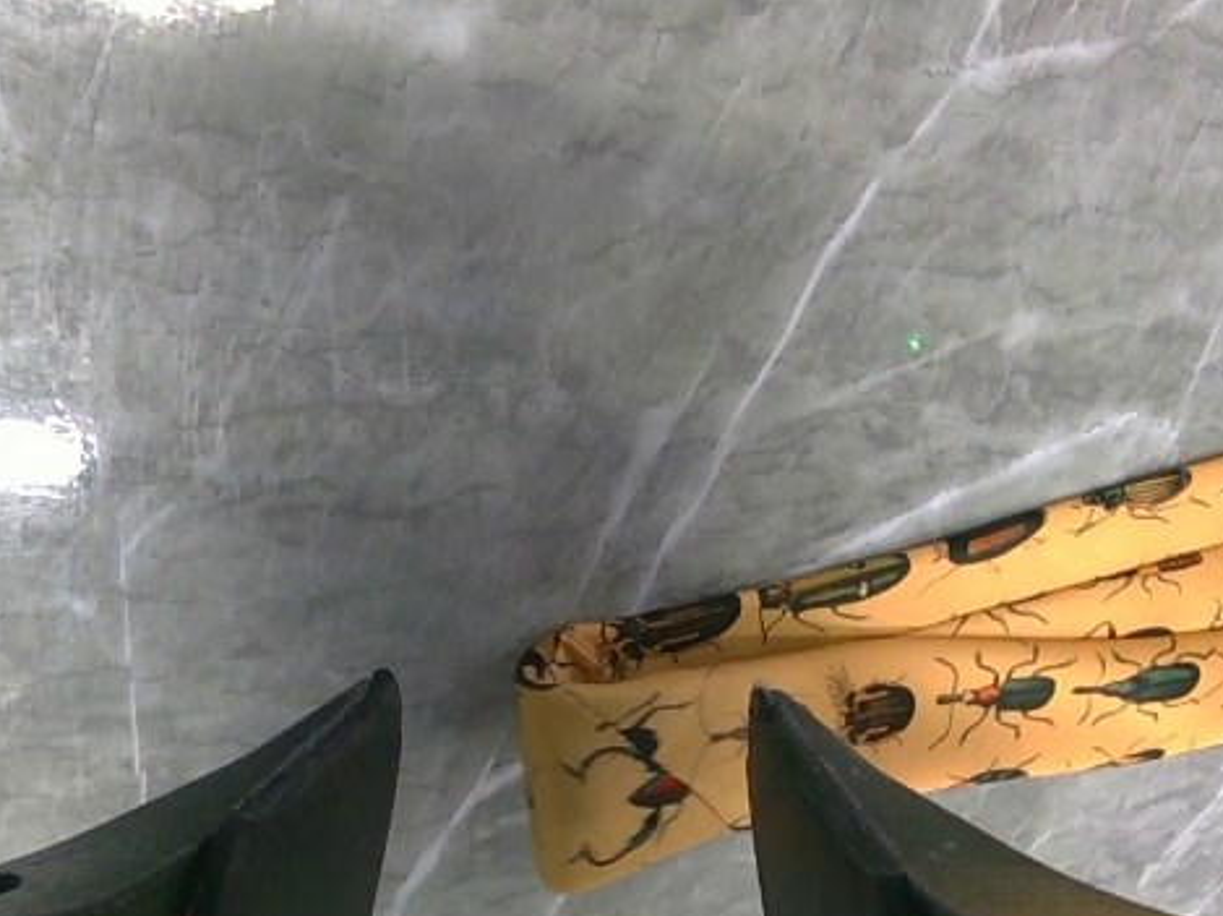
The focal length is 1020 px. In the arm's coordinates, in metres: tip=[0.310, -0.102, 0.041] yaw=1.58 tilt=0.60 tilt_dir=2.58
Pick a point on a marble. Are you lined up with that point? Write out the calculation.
Marble: at (277, 324)
Going straight down, the gripper lands at: (516, 623)
Offset right in the picture: about -0.034 m
Offset up in the picture: about 0.052 m
Picture right, in the arm's axes = (cos(yaw), sin(yaw)) = (cos(1.58), sin(1.58)) = (-0.009, 1.000)
Picture up, in the arm's axes = (-sin(yaw), cos(yaw)) = (-1.000, -0.009)
Move = offset right * picture right + offset up * picture up = -0.034 * (-0.009, 1.000) + 0.052 * (-1.000, -0.009) = (-0.052, -0.034) m
New position = tip + move = (0.310, -0.102) + (-0.052, -0.034) = (0.258, -0.136) m
Distance to move = sqrt((-0.052)^2 + (-0.034)^2) = 0.062 m
Lined up (within 0.02 m)? 0.062 >= 0.02, so no
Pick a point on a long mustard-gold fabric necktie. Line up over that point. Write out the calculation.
Long mustard-gold fabric necktie: at (1208, 604)
Going straight down, the gripper lands at: (516, 623)
Offset right in the picture: about 0.152 m
Offset up in the picture: about -0.013 m
Picture right, in the arm's axes = (cos(yaw), sin(yaw)) = (cos(1.58), sin(1.58)) = (-0.009, 1.000)
Picture up, in the arm's axes = (-sin(yaw), cos(yaw)) = (-1.000, -0.009)
Move = offset right * picture right + offset up * picture up = 0.152 * (-0.009, 1.000) + (-0.013) * (-1.000, -0.009) = (0.012, 0.152) m
New position = tip + move = (0.310, -0.102) + (0.012, 0.152) = (0.322, 0.050) m
Distance to move = sqrt(0.012^2 + 0.152^2) = 0.152 m
Lined up to begin with (within 0.02 m)? 0.152 >= 0.02, so no
